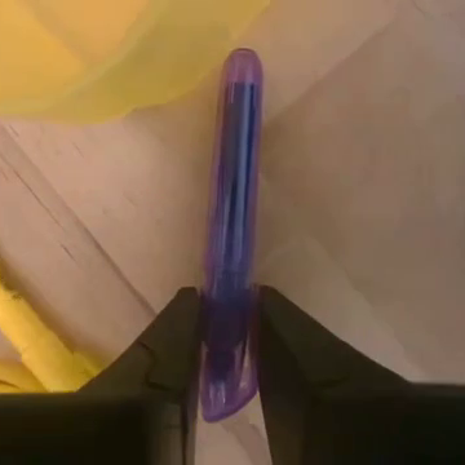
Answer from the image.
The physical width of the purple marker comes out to 0.4 in.
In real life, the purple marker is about 3.5 in long.
